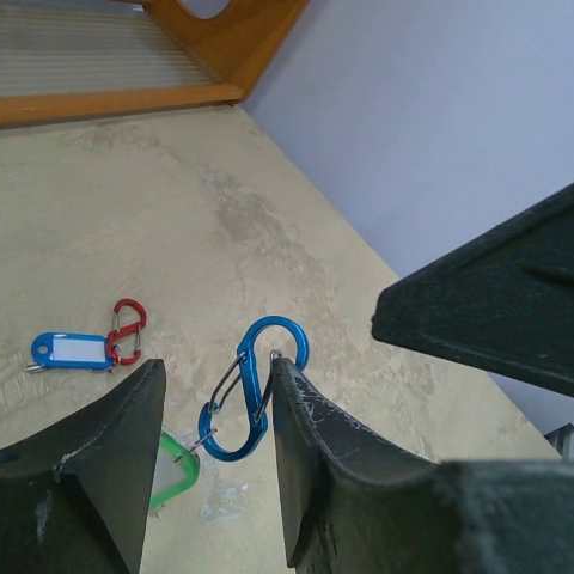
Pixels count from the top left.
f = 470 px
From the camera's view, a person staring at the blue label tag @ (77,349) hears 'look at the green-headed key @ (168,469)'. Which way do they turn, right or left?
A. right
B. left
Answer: A.
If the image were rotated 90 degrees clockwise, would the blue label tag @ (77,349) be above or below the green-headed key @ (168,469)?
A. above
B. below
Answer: A.
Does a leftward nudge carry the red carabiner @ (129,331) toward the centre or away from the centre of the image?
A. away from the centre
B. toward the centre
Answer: A.
